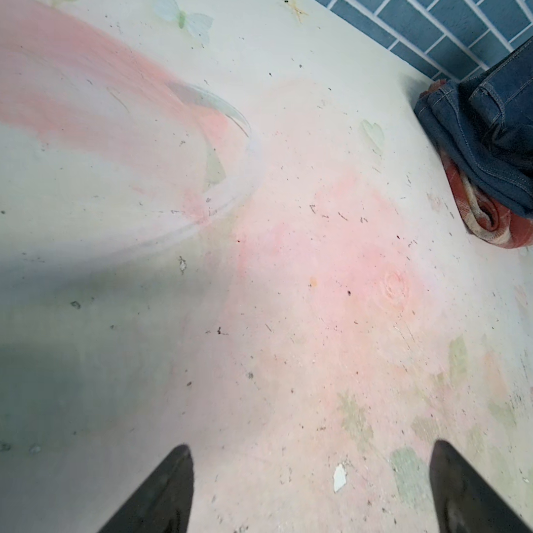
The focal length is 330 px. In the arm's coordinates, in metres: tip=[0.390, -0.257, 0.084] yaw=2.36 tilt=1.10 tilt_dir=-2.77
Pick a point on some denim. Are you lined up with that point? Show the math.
Denim: pixel (531, 131)
Going straight down, the gripper lands at: (200, 457)
Gap right in the picture ≈ 0.307 m
Gap up in the picture ≈ 0.306 m
Picture right, in the arm's axes = (cos(yaw), sin(yaw)) = (cos(2.36), sin(2.36)) = (-0.710, 0.704)
Picture up, in the arm's axes = (-sin(yaw), cos(yaw)) = (-0.704, -0.710)
Move = gap right × picture right + gap up × picture up = 0.307 × (-0.710, 0.704) + 0.306 × (-0.704, -0.710) = (-0.433, -0.001) m
Goal = tip + move = (0.390, -0.257) + (-0.433, -0.001) = (-0.043, -0.258) m
Distance to move = √((-0.433)² + (-0.001)²) = 0.433 m
Lined up (within 0.02 m)? 0.433 ≥ 0.02, so no
